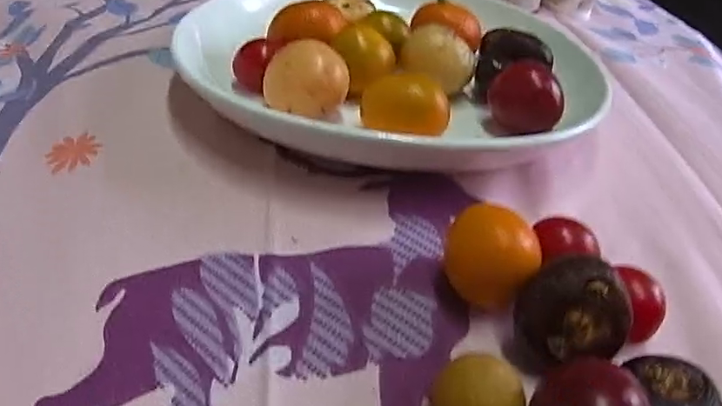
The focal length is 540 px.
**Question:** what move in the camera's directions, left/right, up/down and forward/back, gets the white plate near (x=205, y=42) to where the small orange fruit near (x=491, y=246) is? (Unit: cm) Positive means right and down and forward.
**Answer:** (+12.5, +13.1, -12.3)

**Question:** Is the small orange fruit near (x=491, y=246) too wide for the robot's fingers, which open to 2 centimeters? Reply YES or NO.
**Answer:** YES

